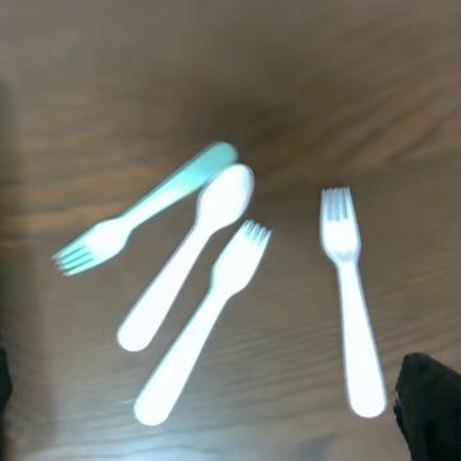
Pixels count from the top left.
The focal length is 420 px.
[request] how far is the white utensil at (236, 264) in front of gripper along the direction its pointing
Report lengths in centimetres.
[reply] It's 20.3 centimetres.
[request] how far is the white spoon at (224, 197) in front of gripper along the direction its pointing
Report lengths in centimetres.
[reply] It's 23.3 centimetres.
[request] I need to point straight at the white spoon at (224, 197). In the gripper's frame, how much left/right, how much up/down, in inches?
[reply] It's 0.7 inches to the right and 1.6 inches down.
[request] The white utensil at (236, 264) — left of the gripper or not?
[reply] no
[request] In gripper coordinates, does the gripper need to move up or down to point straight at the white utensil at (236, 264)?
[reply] Go down.
